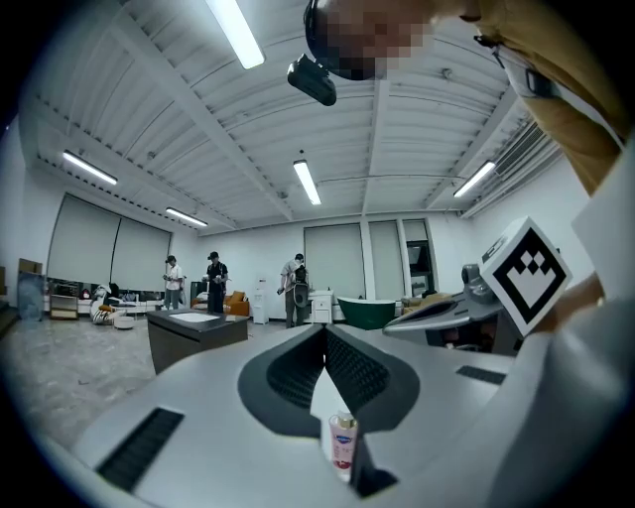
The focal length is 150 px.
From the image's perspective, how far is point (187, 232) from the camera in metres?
3.975

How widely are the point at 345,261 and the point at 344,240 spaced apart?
1.747ft

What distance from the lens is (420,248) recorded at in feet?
11.554

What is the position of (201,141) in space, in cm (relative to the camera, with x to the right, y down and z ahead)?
(-161.6, -151.1, 142.9)

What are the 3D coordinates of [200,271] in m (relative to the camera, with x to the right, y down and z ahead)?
(-3.898, 0.611, 4.088)

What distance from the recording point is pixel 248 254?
400.5 cm

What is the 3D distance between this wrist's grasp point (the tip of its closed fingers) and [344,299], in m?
3.107

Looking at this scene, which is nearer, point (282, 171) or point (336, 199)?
point (282, 171)

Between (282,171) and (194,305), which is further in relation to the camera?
(194,305)

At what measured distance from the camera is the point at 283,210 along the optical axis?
3.267 metres

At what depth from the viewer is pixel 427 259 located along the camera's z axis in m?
3.451

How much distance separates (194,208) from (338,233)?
3.532 meters

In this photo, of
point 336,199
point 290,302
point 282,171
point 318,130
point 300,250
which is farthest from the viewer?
point 300,250

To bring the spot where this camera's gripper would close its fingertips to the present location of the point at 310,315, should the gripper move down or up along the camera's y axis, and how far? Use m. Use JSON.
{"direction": "down", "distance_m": 1.286}

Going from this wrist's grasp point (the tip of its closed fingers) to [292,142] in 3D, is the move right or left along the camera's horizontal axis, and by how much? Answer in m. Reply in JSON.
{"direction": "left", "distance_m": 0.398}

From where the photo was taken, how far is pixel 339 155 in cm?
201.0

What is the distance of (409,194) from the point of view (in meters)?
3.028

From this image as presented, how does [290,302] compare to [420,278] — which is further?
[420,278]

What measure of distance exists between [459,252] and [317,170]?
13.280 feet

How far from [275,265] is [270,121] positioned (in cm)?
314.9

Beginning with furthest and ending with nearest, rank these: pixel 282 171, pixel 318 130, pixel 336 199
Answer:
pixel 336 199
pixel 282 171
pixel 318 130

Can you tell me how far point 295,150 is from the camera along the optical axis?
1880 mm

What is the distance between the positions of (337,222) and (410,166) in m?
2.130

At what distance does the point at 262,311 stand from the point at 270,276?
911 millimetres

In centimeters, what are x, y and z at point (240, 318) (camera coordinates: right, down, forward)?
(-62.9, 52.0, 103.4)

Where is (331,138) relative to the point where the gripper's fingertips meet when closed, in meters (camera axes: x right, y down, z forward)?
(0.134, -1.569, 1.594)

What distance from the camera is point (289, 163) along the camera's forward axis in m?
2.120
